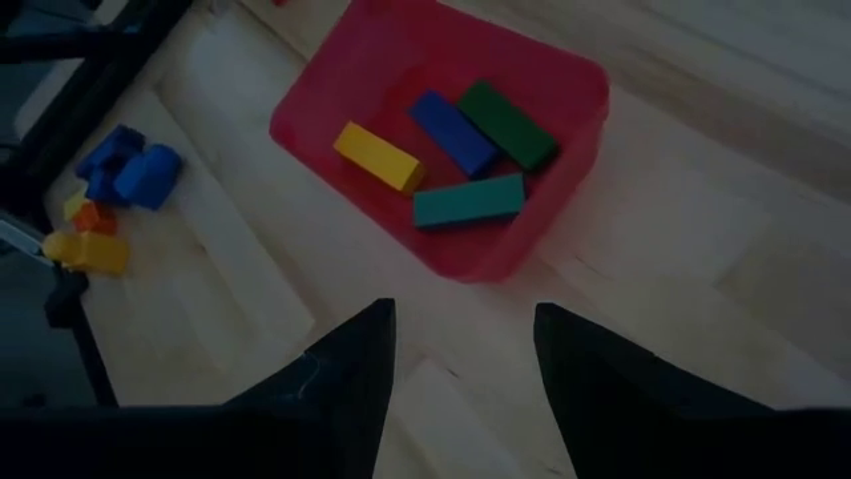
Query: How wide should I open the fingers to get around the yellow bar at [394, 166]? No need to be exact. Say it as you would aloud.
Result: two centimetres
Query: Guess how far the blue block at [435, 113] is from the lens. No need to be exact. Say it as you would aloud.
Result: thirty centimetres
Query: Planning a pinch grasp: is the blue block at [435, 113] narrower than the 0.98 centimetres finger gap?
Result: no
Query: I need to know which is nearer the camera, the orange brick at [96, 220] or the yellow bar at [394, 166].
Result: the yellow bar
